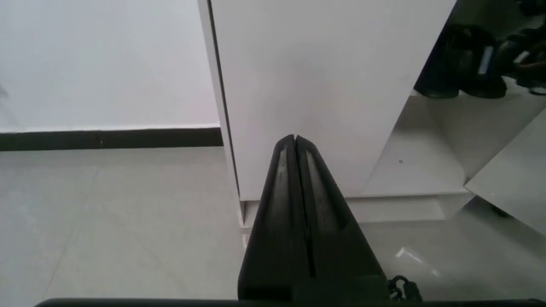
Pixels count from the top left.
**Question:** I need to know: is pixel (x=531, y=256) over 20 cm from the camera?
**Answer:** yes

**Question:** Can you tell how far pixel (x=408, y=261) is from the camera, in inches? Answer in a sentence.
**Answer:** The camera is separated from pixel (x=408, y=261) by 21.4 in.

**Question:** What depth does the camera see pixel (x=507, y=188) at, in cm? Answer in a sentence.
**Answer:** The distance from the camera to pixel (x=507, y=188) is 42.9 cm.

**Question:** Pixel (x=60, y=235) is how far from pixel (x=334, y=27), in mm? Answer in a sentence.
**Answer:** Pixel (x=334, y=27) and pixel (x=60, y=235) are 631 mm apart.

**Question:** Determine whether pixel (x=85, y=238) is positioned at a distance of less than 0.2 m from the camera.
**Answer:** no

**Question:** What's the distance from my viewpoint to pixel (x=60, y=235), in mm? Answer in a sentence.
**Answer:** The depth of pixel (x=60, y=235) is 557 mm.

